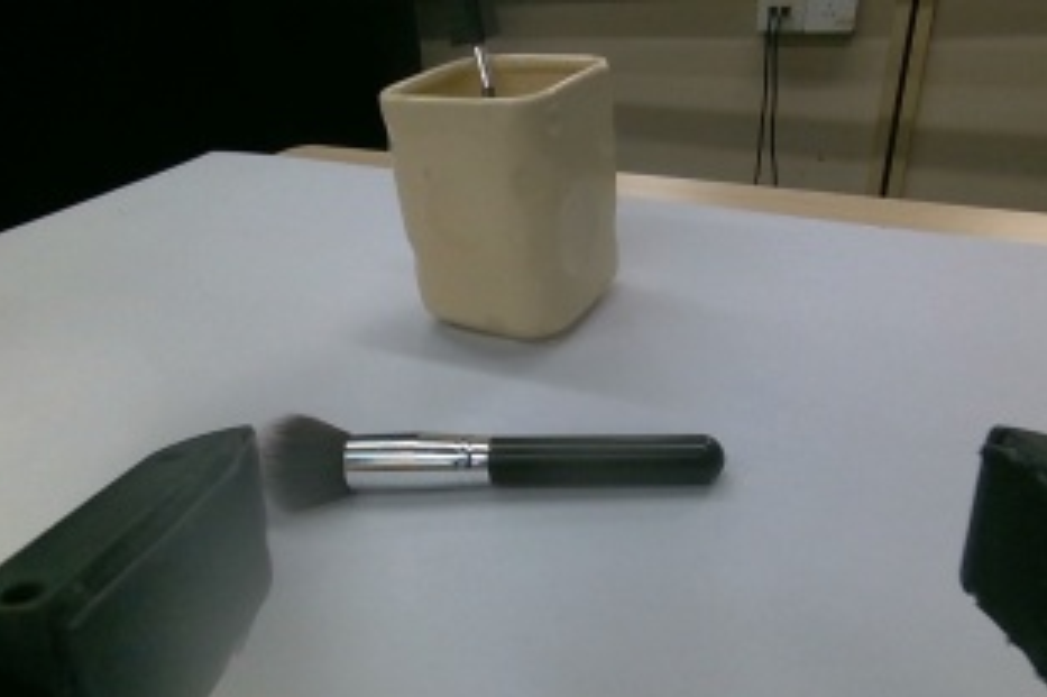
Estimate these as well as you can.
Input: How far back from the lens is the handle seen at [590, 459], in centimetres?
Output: 25
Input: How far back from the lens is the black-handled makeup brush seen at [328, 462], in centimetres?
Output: 25
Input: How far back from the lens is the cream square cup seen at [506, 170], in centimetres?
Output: 28
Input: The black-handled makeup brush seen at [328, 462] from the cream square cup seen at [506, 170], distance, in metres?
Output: 0.13
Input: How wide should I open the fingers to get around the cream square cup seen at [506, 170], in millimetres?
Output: 97
